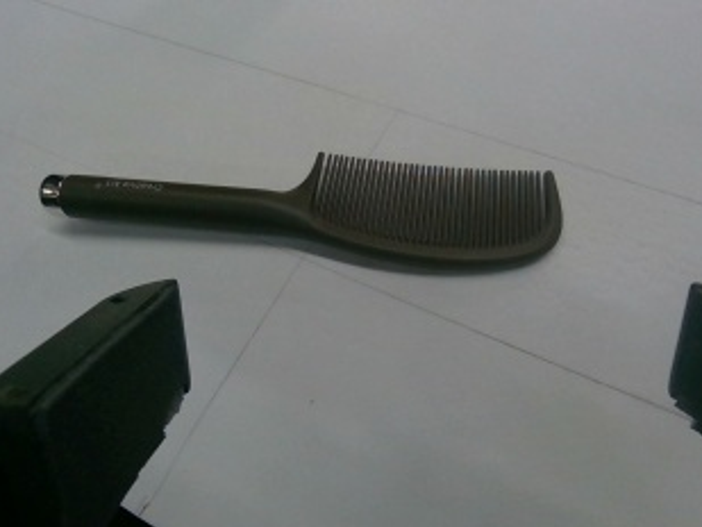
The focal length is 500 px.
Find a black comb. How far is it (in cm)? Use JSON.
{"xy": [355, 210], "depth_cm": 20.9}
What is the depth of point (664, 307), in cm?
18.7
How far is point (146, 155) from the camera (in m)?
0.240
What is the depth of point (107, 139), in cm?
24.7
